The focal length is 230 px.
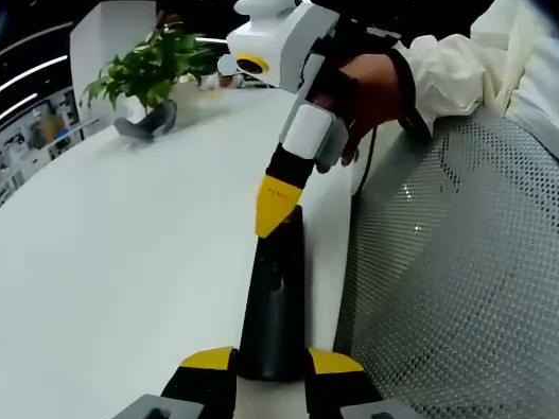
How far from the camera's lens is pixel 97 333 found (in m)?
0.108

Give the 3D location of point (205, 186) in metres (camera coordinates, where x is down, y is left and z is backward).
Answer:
(-0.031, 0.093, -0.270)

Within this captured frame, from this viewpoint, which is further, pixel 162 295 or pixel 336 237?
pixel 336 237

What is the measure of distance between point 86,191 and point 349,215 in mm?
420

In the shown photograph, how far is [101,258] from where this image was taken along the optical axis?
170 mm

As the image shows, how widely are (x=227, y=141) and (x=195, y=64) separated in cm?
34.5

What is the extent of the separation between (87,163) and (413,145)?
665 mm

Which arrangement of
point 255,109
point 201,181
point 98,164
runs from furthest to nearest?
1. point 255,109
2. point 98,164
3. point 201,181

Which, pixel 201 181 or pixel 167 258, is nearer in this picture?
pixel 167 258

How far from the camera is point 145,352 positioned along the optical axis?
0.105 metres

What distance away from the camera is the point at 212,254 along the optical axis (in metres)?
0.179

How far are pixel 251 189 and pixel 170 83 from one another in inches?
17.56

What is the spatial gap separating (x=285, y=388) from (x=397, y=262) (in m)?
0.113

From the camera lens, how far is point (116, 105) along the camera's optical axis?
48.8 cm

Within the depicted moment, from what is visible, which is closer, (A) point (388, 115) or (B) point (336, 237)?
(A) point (388, 115)

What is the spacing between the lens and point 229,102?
84.2 cm

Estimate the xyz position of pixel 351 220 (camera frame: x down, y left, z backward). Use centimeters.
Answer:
(1.0, -7.8, -23.4)

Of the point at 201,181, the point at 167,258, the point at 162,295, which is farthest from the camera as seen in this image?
the point at 201,181

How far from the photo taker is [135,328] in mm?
118

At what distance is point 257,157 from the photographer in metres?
0.339

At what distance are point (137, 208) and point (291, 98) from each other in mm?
853

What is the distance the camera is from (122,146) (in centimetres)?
47.2

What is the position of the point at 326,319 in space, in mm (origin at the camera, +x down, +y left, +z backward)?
(71, -31, -132)
